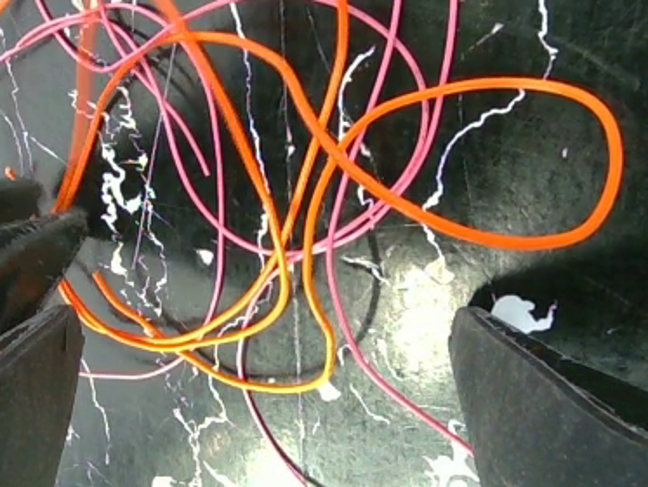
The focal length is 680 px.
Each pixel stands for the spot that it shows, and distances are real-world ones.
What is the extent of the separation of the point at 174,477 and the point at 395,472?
87 millimetres

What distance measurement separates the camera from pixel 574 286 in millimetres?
140

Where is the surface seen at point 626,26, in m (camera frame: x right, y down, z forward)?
(0.052, -0.037, 0.120)

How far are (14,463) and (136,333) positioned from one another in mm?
106

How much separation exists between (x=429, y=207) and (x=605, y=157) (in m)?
0.036

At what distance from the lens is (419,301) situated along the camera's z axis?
15.9cm

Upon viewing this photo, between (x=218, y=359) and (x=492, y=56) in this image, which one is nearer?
(x=492, y=56)

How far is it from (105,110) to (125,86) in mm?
12

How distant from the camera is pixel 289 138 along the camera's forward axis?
161 millimetres

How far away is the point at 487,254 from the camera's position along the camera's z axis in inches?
5.78

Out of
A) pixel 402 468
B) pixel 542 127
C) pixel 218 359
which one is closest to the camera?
pixel 542 127

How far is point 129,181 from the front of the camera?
19.2 centimetres

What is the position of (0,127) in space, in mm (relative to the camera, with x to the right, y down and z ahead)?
(-105, -38, 213)

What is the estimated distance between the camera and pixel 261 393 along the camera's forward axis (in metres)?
0.194

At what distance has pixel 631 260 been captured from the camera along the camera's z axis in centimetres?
13.3

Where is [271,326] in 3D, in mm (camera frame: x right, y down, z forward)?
(-14, 22, 184)

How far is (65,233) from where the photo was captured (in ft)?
0.613

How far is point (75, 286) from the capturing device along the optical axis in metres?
0.212

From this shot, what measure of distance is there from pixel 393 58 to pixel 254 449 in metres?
0.122

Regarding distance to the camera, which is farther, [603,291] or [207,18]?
[207,18]

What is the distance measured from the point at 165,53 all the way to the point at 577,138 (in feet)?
0.330

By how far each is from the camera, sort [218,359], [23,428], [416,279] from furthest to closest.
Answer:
[218,359] → [416,279] → [23,428]

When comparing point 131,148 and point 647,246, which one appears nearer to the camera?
point 647,246
